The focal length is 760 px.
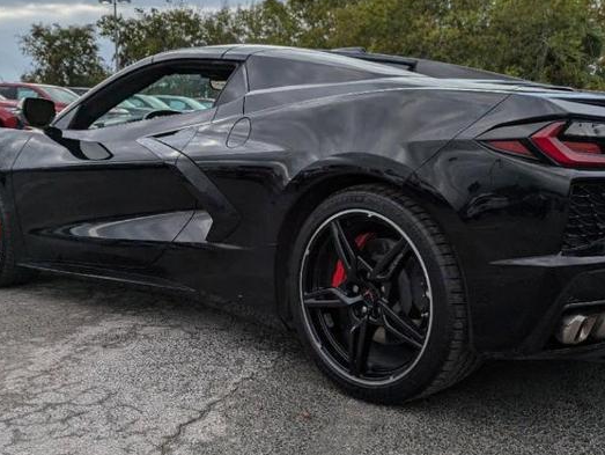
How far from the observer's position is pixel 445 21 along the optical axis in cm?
2448

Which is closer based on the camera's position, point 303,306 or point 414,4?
point 303,306

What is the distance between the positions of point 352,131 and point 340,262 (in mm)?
490

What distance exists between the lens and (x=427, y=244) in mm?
2501

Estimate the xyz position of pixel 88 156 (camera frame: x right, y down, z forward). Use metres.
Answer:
(-1.08, -0.36, 3.96)

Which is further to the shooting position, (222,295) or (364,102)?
(222,295)

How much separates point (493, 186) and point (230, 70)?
1.59 metres

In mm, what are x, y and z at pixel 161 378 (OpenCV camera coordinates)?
(-561, 601, 3133)

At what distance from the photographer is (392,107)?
2681 millimetres

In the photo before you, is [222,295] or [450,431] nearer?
[450,431]

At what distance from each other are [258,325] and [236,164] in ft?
3.23

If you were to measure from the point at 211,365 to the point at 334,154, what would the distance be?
109 centimetres

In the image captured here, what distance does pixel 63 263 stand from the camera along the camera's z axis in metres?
4.18

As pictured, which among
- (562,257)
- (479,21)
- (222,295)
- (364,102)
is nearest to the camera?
(562,257)

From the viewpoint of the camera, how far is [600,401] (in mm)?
2753

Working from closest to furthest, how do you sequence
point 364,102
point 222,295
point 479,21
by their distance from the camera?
point 364,102, point 222,295, point 479,21

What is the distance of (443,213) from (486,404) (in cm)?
77

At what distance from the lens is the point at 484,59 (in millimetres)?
24141

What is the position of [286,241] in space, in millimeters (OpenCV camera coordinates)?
(-61, 54, 3045)

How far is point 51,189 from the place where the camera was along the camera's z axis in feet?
13.7

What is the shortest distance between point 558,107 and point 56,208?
2.80m

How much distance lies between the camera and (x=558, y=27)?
24.0 m

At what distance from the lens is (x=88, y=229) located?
3.95m
